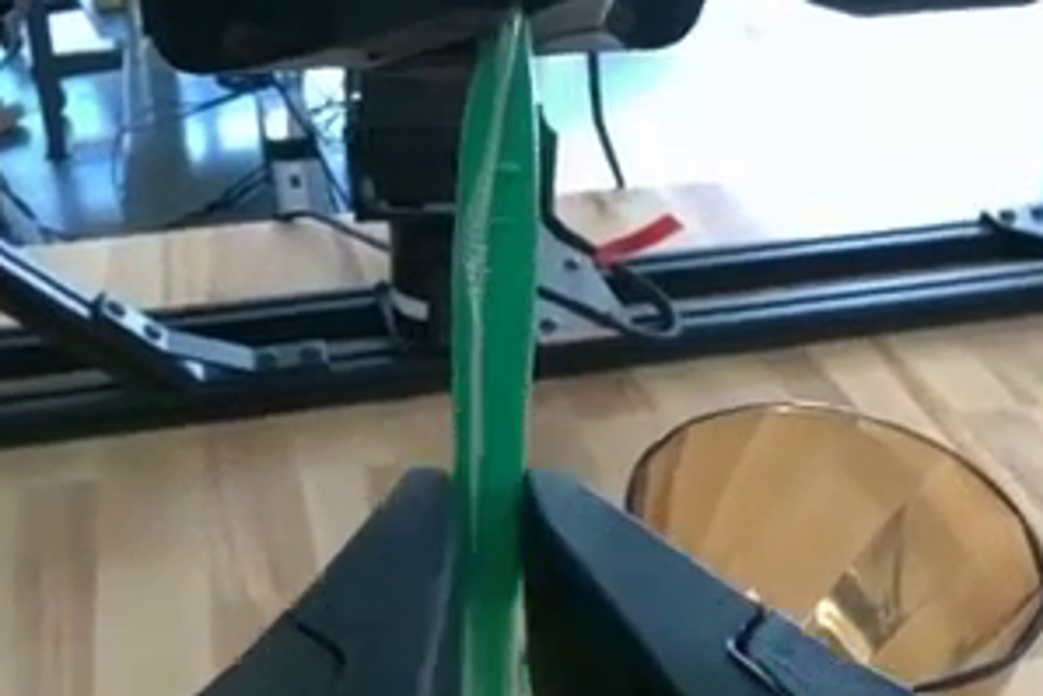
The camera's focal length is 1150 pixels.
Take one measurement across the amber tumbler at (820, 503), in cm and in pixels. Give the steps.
Real span: about 8.8 cm
Opposite edges: (695, 421), (1032, 641)
Span in the image = sqrt((1032 - 695)^2 + (641 - 421)^2) = 402 px
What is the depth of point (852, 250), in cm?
62.1
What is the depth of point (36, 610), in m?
0.443
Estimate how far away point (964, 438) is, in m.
0.518
